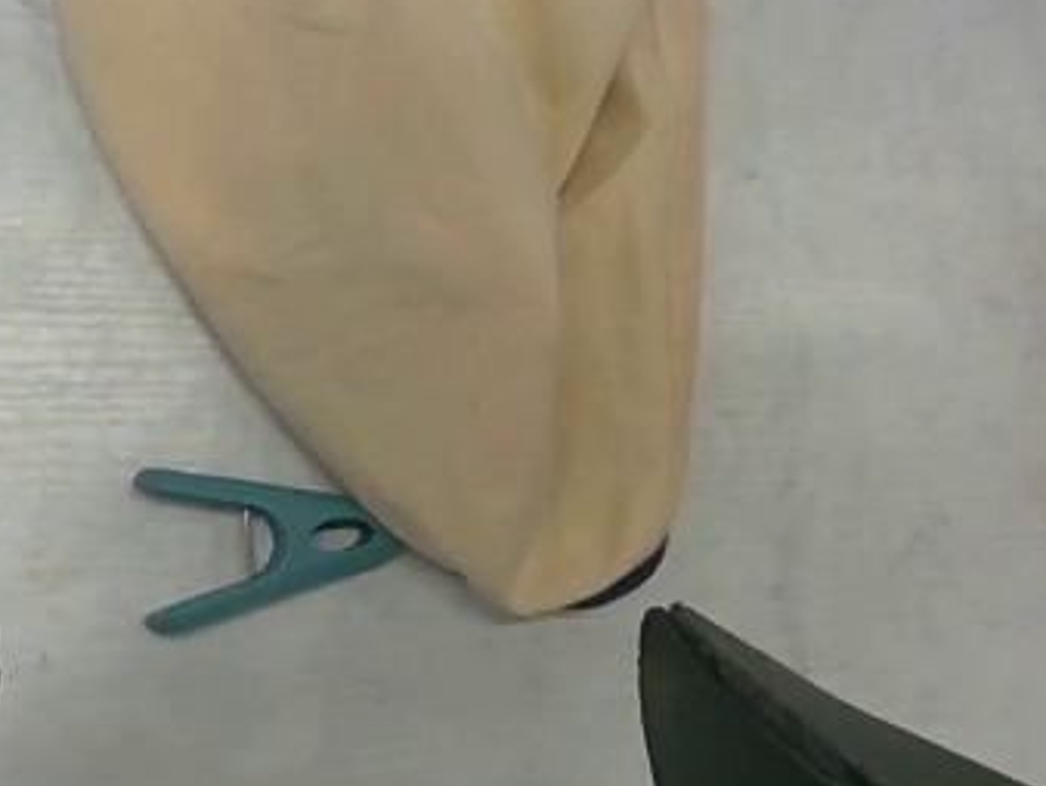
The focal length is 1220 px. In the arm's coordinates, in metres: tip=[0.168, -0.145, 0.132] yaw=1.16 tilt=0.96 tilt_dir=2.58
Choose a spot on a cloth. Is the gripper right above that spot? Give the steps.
Cloth: pixel (385, 29)
Going straight down, the gripper lands at: (235, 602)
Error right in the image ≈ 0.024 m
Error up in the image ≈ 0.112 m
Image right, in the arm's axes = (cos(yaw), sin(yaw)) = (cos(1.16), sin(1.16)) = (0.399, 0.917)
Image up, in the arm's axes = (-sin(yaw), cos(yaw)) = (-0.917, 0.399)
Move = error right × image right + error up × image up = 0.024 × (0.399, 0.917) + 0.112 × (-0.917, 0.399) = (-0.093, 0.067) m
Target = tip + move = (0.168, -0.145) + (-0.093, 0.067) = (0.075, -0.078) m
Distance to move = √((-0.093)² + 0.067²) = 0.115 m
Lined up (within 0.02 m)? 0.115 ≥ 0.02, so no
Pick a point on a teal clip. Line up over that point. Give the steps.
Teal clip: pixel (329, 539)
Going straight down, the gripper lands at: (235, 602)
Error right in the image ≈ 0.021 m
Error up in the image ≈ 0.014 m
Image right, in the arm's axes = (cos(yaw), sin(yaw)) = (cos(1.16), sin(1.16)) = (0.399, 0.917)
Image up, in the arm's axes = (-sin(yaw), cos(yaw)) = (-0.917, 0.399)
Move = error right × image right + error up × image up = 0.021 × (0.399, 0.917) + 0.014 × (-0.917, 0.399) = (-0.004, 0.025) m
Target = tip + move = (0.168, -0.145) + (-0.004, 0.025) = (0.164, -0.120) m
Distance to move = √((-0.004)² + 0.025²) = 0.025 m
Lined up before moving (within 0.02 m)? 0.025 ≥ 0.02, so no
